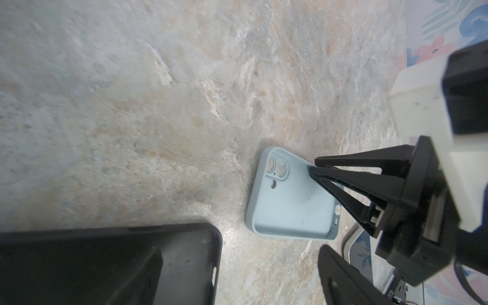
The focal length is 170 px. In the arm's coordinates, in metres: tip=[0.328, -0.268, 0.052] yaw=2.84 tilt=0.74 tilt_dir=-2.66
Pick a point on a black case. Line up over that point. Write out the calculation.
Black case: at (105, 263)
Spot straight below the gripper: (209, 231)
Offset right in the picture ~ -0.061 m
Offset up in the picture ~ -0.003 m
Picture right, in the arm's axes = (cos(yaw), sin(yaw)) = (cos(2.84), sin(2.84)) = (-0.955, 0.297)
Picture up, in the arm's axes = (-sin(yaw), cos(yaw)) = (-0.297, -0.955)
Move = offset right * picture right + offset up * picture up = -0.061 * (-0.955, 0.297) + (-0.003) * (-0.297, -0.955) = (0.059, -0.015) m
New position = tip + move = (0.328, -0.268) + (0.059, -0.015) = (0.387, -0.283) m
Length of the move = sqrt(0.059**2 + (-0.015)**2) = 0.061 m
Lined up to begin with (within 0.02 m)? 0.061 >= 0.02, so no
